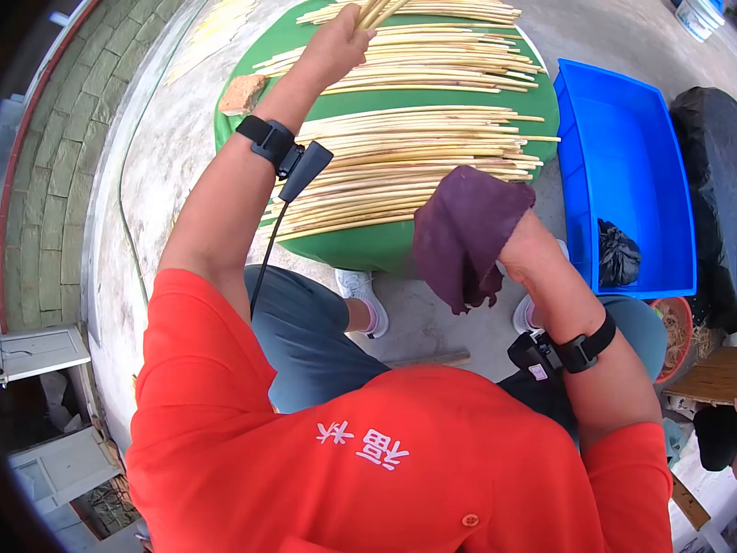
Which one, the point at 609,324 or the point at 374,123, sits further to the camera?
the point at 374,123

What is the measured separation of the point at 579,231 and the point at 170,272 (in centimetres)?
78.2

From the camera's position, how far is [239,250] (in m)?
0.266

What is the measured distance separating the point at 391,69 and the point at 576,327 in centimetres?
60.7

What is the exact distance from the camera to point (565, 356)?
8.27 inches

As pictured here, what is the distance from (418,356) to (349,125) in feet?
1.926

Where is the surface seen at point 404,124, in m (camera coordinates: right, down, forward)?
(0.064, -0.299, 0.499)

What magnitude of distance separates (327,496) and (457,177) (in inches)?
10.19

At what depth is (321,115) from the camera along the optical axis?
0.553 m

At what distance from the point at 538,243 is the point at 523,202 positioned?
0.036 meters

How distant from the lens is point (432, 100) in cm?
50.2

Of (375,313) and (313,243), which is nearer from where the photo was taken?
(313,243)

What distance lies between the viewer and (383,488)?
0.155 m

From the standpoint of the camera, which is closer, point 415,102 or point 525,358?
point 525,358

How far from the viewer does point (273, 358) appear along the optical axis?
0.354 meters

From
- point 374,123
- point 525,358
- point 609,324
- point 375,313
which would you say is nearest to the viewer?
point 609,324

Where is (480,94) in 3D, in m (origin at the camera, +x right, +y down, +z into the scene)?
(0.228, -0.391, 0.477)

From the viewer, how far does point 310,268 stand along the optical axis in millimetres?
812

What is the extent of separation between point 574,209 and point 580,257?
12.5 centimetres

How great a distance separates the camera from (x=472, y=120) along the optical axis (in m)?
0.474

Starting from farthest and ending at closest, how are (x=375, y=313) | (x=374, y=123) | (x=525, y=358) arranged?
1. (x=375, y=313)
2. (x=374, y=123)
3. (x=525, y=358)

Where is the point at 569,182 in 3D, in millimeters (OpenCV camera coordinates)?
(523, -249, 576)

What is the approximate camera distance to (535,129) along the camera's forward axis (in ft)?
1.501
